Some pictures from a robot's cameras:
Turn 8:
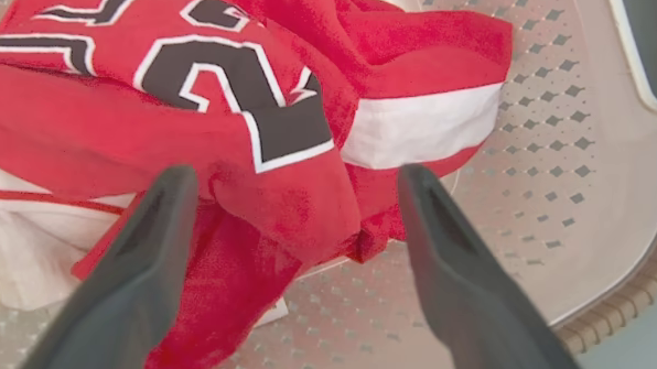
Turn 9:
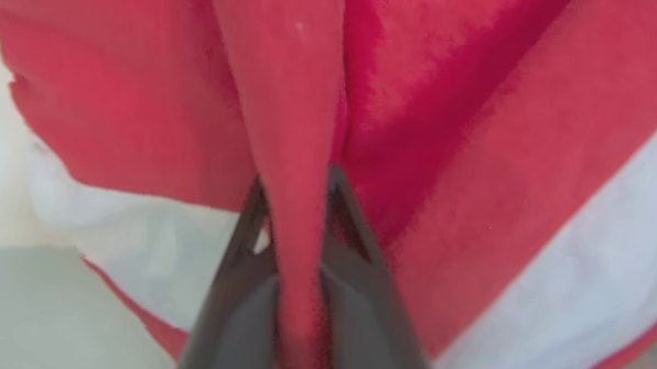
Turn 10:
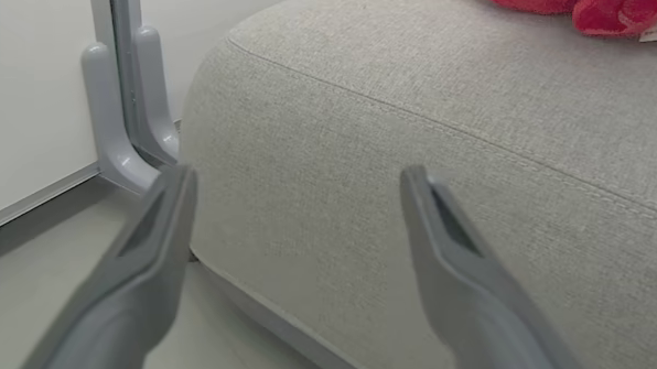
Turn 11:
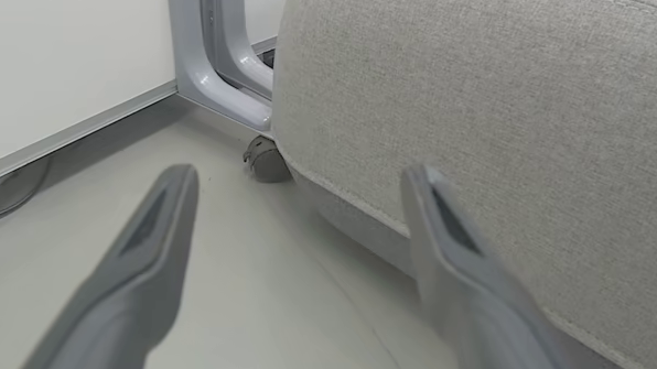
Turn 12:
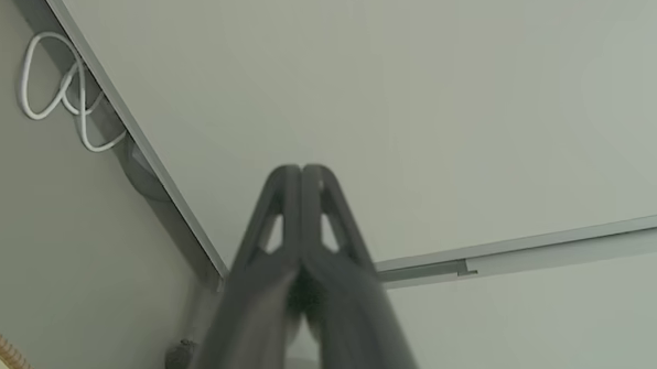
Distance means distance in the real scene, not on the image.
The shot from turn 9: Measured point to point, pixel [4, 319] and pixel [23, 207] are 3.4 cm apart.
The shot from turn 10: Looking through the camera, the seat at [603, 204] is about 29.2 cm away.
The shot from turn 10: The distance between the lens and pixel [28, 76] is 57.6 cm.
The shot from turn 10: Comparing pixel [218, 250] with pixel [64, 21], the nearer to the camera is pixel [218, 250].
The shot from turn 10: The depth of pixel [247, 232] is 45.9 cm.
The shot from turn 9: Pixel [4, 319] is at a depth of 15.8 cm.
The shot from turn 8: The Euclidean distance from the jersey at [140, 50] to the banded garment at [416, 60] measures 12.7 cm.
